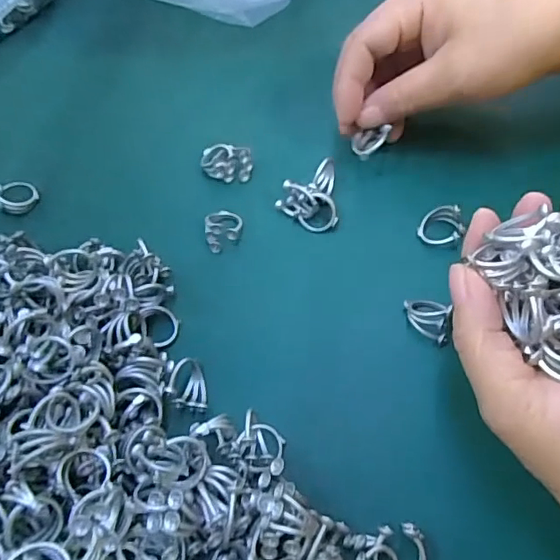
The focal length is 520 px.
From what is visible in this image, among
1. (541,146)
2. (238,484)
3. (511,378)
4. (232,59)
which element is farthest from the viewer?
(232,59)

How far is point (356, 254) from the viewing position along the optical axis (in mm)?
283

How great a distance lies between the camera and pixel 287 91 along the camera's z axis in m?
0.343

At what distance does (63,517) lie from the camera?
0.201 m

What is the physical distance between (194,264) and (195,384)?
70mm

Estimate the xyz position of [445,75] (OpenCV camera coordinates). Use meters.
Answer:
(0.082, -0.102, 0.258)

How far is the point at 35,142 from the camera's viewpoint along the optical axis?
34.9cm

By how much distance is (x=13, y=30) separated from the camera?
0.397 metres

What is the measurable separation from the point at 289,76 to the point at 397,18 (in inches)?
4.19

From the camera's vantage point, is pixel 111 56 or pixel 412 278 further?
pixel 111 56

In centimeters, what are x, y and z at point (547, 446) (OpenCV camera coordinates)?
(8.8, 5.5, 17.1)

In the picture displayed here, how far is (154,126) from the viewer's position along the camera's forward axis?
348 mm

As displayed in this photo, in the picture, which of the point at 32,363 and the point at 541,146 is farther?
the point at 541,146

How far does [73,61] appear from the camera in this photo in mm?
389

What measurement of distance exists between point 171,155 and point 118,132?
0.048m

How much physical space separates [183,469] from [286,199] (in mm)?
153

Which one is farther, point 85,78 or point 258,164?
point 85,78

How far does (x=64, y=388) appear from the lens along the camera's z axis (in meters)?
0.222

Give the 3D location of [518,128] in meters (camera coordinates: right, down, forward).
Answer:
(0.147, -0.093, 0.320)

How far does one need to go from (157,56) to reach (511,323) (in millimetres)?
309

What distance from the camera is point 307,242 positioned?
11.29 inches

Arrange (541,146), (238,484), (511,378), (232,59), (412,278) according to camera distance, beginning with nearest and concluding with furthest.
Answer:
(511,378)
(238,484)
(412,278)
(541,146)
(232,59)
